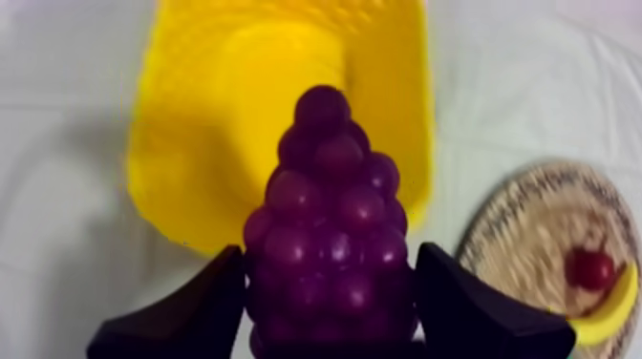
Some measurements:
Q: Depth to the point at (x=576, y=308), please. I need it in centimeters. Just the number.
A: 34.5
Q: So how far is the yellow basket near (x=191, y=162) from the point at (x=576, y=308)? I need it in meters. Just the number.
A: 0.449
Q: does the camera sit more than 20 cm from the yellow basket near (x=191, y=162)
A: yes
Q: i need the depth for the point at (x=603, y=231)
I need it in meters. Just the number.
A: 0.359
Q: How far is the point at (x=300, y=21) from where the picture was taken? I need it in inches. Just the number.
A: 13.2
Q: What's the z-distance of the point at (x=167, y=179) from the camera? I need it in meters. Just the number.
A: 0.239
